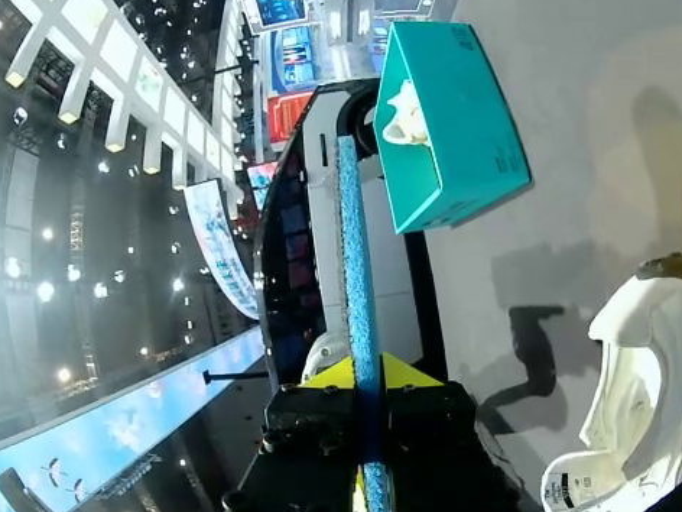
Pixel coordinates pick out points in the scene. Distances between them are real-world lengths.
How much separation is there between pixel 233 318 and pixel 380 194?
529.2 cm

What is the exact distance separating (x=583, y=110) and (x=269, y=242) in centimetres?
265.8

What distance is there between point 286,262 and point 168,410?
4.580m

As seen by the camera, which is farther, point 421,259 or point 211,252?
point 211,252

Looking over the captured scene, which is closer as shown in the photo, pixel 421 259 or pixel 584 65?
pixel 584 65

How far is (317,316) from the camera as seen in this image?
8.969 ft

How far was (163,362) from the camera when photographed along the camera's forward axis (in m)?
5.088

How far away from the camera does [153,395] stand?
4.505m

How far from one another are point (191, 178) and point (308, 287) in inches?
207.37

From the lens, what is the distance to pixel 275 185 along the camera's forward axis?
2.732 meters

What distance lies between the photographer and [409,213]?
0.716 meters

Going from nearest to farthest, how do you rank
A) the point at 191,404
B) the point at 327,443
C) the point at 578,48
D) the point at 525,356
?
the point at 327,443
the point at 578,48
the point at 525,356
the point at 191,404

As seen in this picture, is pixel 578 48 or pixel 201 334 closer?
pixel 578 48

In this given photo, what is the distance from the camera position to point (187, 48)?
19.330 ft

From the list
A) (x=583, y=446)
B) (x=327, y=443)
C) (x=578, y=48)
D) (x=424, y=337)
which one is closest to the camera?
(x=327, y=443)

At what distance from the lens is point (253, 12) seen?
5149mm

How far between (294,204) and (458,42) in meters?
2.450

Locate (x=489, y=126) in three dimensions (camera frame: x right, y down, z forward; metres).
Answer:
(0.200, -0.178, 0.358)

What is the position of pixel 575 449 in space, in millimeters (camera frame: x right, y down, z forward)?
(329, 289, 278)

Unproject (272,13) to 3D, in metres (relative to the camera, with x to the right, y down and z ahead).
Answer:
(-1.692, -5.333, 5.139)

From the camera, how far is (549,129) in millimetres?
286

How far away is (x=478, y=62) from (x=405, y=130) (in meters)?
0.228

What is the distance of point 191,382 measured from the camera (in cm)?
541.5
